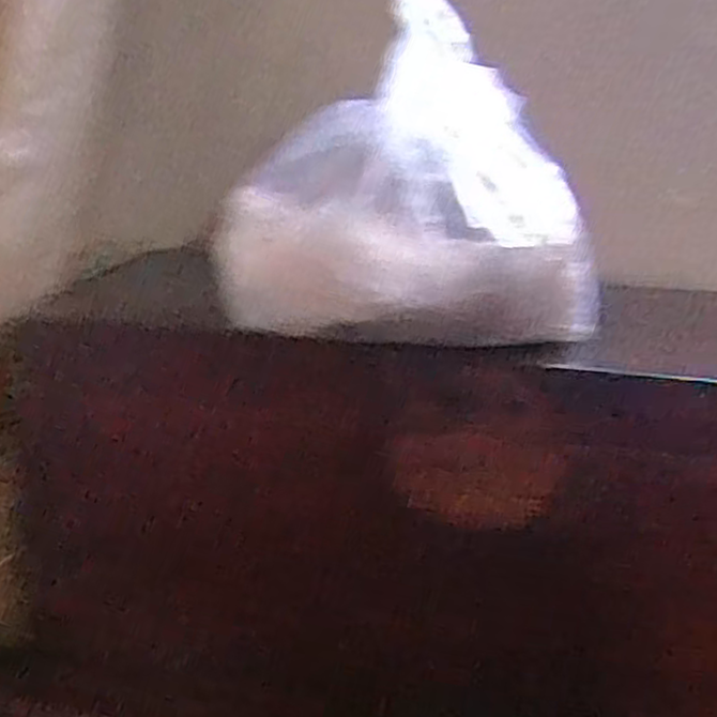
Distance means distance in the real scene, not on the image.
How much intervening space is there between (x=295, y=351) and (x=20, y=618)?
1.200 ft

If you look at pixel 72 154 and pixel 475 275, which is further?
pixel 72 154

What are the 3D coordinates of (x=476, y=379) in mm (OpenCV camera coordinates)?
(95, 17, 666)

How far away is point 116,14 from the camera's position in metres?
0.797

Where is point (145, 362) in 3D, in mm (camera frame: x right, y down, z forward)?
(-184, 3, 684)

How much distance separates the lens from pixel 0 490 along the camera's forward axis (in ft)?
2.293

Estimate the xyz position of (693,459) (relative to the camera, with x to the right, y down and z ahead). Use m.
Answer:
(0.279, 0.085, 0.699)

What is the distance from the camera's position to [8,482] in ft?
2.298

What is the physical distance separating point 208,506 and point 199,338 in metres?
0.173

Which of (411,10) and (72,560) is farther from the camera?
(72,560)

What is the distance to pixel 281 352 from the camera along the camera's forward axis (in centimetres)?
66.7

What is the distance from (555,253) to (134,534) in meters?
0.449

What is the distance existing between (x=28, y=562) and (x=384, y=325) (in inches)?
15.56

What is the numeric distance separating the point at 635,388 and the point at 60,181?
53.5cm

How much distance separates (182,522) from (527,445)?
0.322 m

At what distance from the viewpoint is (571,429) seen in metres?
0.692

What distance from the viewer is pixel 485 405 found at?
68.1 centimetres

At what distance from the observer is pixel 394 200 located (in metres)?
0.623

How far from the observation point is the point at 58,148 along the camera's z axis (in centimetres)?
71.9

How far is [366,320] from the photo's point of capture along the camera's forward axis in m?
0.634

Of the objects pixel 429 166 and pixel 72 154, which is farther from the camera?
pixel 72 154
